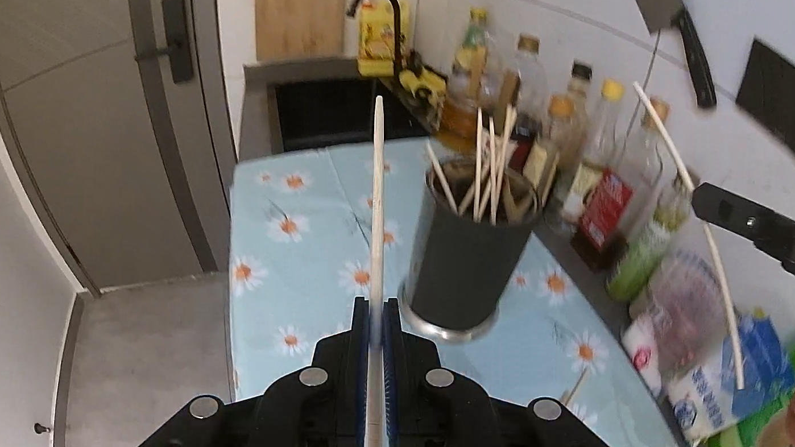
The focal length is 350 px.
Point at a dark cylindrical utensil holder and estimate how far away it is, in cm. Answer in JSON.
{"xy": [463, 261], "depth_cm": 28.0}
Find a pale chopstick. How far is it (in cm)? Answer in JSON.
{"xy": [378, 435], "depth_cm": 10.7}
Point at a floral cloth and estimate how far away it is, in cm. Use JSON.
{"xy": [299, 207], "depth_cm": 50.4}
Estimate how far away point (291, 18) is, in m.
0.84
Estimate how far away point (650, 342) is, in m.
0.29
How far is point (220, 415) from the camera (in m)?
0.06
